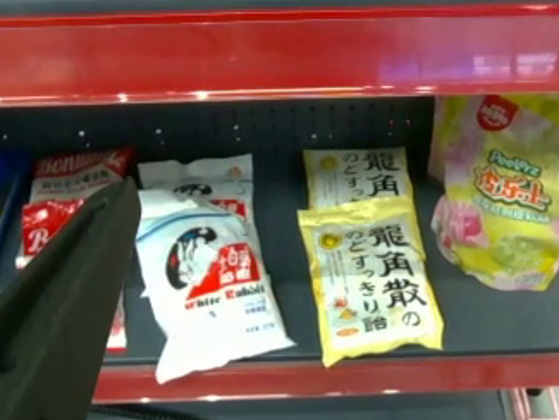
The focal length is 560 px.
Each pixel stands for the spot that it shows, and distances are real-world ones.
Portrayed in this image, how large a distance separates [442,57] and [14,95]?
0.19 meters

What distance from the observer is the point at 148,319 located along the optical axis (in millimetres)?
574

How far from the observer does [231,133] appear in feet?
2.26

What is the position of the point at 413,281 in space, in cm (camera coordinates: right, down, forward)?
(13.6, 7.3, 56.9)

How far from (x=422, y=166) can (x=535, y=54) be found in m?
0.45

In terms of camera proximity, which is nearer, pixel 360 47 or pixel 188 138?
pixel 360 47

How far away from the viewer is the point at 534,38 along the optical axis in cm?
23.8

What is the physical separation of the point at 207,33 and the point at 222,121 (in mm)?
433

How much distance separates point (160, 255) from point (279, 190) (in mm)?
173

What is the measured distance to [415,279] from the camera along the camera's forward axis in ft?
1.87

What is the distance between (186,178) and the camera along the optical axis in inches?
26.25

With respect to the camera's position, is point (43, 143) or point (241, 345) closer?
point (241, 345)

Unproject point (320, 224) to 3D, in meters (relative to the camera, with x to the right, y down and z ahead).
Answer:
(0.045, 0.017, 0.622)

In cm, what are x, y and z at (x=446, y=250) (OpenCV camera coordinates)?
(18.1, 4.4, 60.7)

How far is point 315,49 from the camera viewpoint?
0.24 metres

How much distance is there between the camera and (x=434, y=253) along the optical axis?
61.7 cm

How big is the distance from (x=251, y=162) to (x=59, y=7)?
449mm

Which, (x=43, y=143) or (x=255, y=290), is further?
(x=43, y=143)

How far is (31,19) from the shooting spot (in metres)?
0.25

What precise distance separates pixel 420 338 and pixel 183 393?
0.23 m

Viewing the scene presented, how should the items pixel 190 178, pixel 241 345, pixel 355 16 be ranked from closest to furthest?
pixel 355 16
pixel 241 345
pixel 190 178

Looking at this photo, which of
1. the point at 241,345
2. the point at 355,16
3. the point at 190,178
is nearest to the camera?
the point at 355,16

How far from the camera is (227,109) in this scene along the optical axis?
0.66 meters
